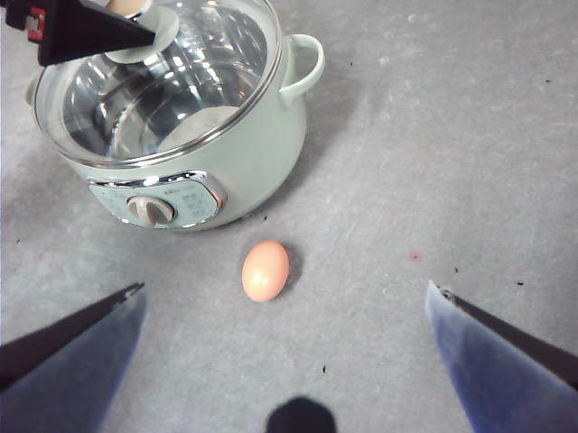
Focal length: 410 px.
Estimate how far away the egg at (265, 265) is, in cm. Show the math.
Real span ~ 5.5 cm
Edge pixels: (265, 241), (265, 300)
Apparent span = 300 - 241 = 59 px
Depth = focal length * real span / apparent span = 410 * 5.5 / 59 = 38.2 cm
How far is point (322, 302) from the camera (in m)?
0.380
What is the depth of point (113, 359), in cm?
10.5
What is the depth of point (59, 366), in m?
0.084
